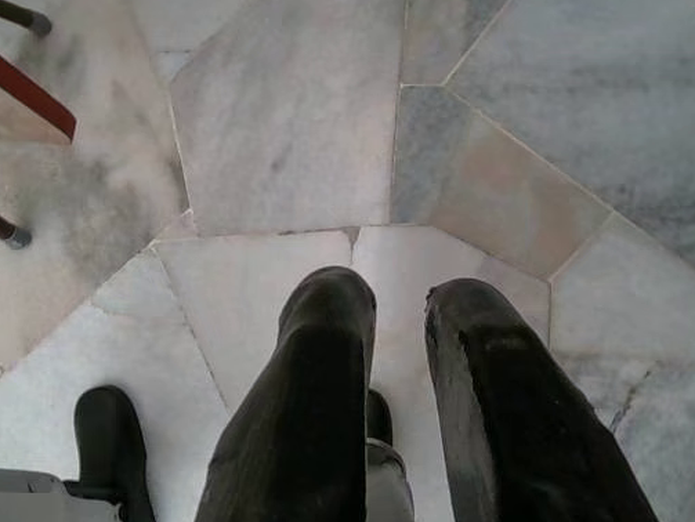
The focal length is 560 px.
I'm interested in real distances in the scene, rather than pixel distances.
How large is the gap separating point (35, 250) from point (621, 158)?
2.333 feet

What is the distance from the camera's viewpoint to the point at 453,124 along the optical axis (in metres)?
0.658

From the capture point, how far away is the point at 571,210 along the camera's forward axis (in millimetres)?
639

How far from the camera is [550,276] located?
2.076ft

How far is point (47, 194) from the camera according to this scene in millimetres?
687

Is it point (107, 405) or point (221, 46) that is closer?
point (107, 405)

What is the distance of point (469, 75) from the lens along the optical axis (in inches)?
26.11

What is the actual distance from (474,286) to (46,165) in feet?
2.383

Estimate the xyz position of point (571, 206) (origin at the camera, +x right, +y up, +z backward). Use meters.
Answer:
(0.263, 0.065, -0.639)

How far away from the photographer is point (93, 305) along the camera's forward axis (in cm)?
66.6

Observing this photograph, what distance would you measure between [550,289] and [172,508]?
1.650ft

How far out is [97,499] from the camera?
54.7 cm

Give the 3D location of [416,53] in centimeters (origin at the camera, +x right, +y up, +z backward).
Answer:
(8.4, 25.4, -67.1)

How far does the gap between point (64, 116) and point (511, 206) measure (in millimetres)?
465

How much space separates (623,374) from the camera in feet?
2.023

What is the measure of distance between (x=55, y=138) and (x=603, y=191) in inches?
22.17

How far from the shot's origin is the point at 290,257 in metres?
0.655

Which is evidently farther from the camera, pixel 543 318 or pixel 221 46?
pixel 221 46

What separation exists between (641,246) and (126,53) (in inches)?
26.35

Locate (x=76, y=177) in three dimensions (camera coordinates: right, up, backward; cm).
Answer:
(-33.1, 10.2, -68.7)
